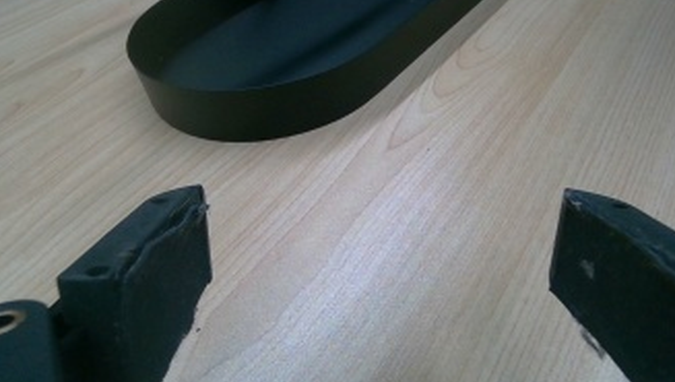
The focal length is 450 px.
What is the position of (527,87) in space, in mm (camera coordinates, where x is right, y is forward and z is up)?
(97, 229, 53)

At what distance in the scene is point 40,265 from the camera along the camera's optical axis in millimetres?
180

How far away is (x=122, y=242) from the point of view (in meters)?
0.071

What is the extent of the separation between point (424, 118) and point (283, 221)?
8.9 cm

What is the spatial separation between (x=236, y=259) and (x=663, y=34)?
264 mm

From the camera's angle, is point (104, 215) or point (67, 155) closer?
point (104, 215)

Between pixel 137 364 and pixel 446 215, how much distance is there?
132 millimetres

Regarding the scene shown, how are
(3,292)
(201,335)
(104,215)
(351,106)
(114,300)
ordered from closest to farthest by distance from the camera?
(114,300)
(201,335)
(3,292)
(104,215)
(351,106)

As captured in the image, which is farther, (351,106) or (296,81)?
(351,106)

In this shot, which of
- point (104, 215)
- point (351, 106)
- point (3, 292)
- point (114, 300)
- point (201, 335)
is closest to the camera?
point (114, 300)

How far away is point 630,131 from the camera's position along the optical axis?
0.199 metres

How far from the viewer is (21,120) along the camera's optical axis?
258 mm

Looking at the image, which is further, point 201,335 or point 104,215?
point 104,215

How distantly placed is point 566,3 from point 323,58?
0.164m

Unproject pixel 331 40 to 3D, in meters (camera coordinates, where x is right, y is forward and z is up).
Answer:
(-0.004, 0.279, 0.095)

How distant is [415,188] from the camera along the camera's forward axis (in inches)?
7.43

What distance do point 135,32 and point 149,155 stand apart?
0.082 m

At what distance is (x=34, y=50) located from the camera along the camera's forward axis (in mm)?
323

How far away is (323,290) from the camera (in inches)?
6.28

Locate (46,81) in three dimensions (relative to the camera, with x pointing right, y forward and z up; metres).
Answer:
(-0.191, 0.288, 0.072)

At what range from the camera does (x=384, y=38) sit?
0.224m

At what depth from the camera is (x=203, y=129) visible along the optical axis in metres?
0.223

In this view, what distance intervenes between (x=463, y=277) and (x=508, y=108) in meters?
0.102
